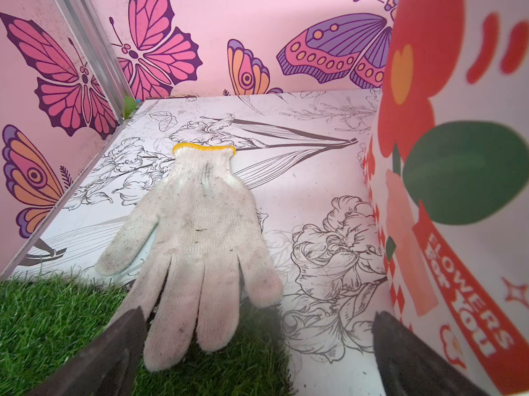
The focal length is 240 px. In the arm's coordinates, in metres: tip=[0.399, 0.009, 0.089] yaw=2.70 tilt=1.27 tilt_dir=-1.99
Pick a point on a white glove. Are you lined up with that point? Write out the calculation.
White glove: pixel (201, 205)
Where the gripper would land if it went straight down: (264, 367)
Gap right in the picture ≈ -0.058 m
Gap up in the picture ≈ 0.127 m
Picture right, in the arm's axes = (cos(yaw), sin(yaw)) = (cos(2.70), sin(2.70)) = (-0.904, 0.427)
Picture up, in the arm's axes = (-sin(yaw), cos(yaw)) = (-0.427, -0.904)
Move = gap right · picture right + gap up · picture up = -0.058 · (-0.904, 0.427) + 0.127 · (-0.427, -0.904) = (-0.002, -0.140) m
Goal = tip + move = (0.399, 0.009) + (-0.002, -0.140) = (0.397, -0.131) m
Distance to move = √((-0.002)² + (-0.140)²) = 0.140 m
Lined up (within 0.02 m)? 0.140 ≥ 0.02, so no
